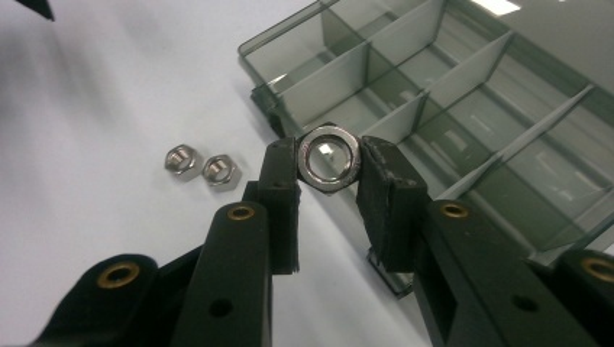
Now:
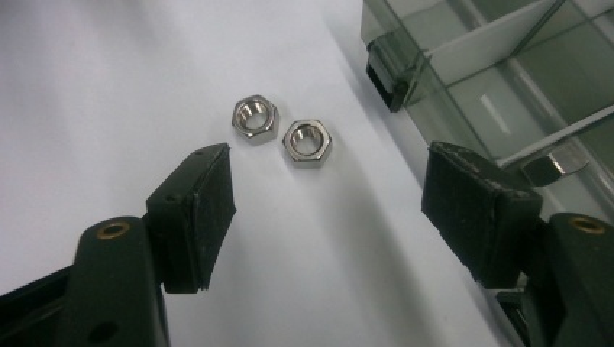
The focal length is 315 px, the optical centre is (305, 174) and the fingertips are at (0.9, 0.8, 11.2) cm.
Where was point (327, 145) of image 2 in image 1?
[234, 170]
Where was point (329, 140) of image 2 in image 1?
[235, 167]
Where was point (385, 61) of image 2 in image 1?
[260, 104]
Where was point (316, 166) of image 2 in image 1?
[231, 188]
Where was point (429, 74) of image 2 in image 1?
[283, 108]
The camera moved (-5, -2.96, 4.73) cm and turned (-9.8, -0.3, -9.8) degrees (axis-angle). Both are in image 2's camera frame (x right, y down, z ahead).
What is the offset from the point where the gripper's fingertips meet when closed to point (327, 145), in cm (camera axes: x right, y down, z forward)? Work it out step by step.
Same point in image 1: (234, 170)
Lens distortion: small
With the camera's turn undone = (234, 170) rotated by (9.8, 0.3, 9.8) degrees = (241, 104)
Disparity in x = 241 − 327 = -86 px
Pixels from centre = 241 − 305 = -64 px
Depth = (focal length × move right − pixels from centre × move ahead) / disparity = (315 × (-5) − (-64) × 4.73) / (-86) = (-1575 − (-302.72)) / (-86) = -1272.28 / (-86) = 14.8 cm
Right of the camera = (x − centre x) × depth / focal length = (327 − 305) × 14.8 / 315 = 1.0 cm
Down from the camera = (y − centre y) × depth / focal length = (145 − 174) × 14.8 / 315 = -1.4 cm
Offset = (right, down, depth) − fingertips = (1.0, -1.4, 14.8) − (0.9, 0.8, 11.2) = (0.1, -2.2, 3.6) cm
Between the fingers? no
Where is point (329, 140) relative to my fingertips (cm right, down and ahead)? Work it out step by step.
Same point in image 1: (235, 167)
Lens distortion: small
With the camera's turn undone = (235, 167) rotated by (9.8, 0.3, 9.8) degrees = (242, 101)
Disparity in x = 242 − 329 = -87 px
Pixels from centre = 242 − 305 = -63 px
Depth = (focal length × move right − pixels from centre × move ahead) / disparity = (315 × (-5) − (-63) × 4.73) / (-87) = (-1575 − (-297.99)) / (-87) = -1277.01 / (-87) = 14.7 cm
Right of the camera = (x − centre x) × depth / focal length = (329 − 305) × 14.7 / 315 = 1.1 cm
Down from the camera = (y − centre y) × depth / focal length = (140 − 174) × 14.7 / 315 = -1.6 cm
Offset = (right, down, depth) − fingertips = (1.1, -1.6, 14.7) − (0.9, 0.8, 11.2) = (0.2, -2.4, 3.5) cm
Between the fingers? no
